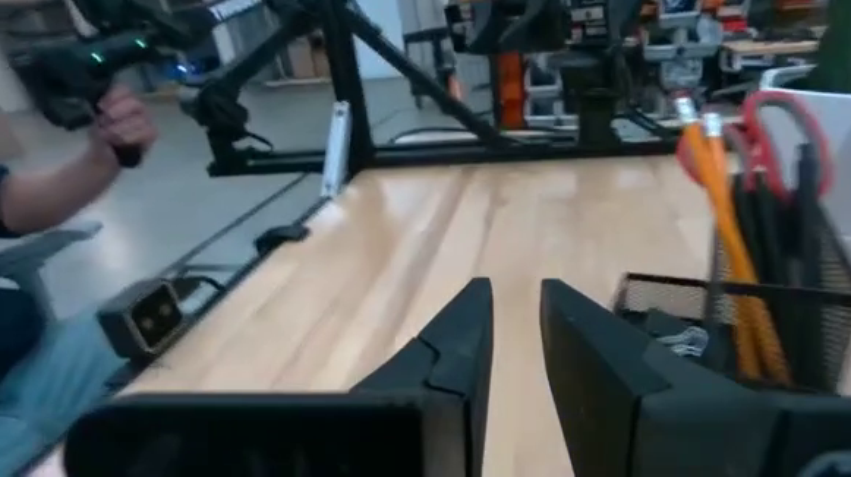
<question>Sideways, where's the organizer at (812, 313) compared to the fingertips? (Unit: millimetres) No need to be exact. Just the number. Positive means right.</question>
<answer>133</answer>
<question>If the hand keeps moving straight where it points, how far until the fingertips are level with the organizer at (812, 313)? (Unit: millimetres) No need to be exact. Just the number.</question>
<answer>74</answer>
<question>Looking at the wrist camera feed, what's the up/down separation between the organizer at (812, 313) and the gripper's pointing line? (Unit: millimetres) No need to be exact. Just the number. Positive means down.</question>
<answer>52</answer>
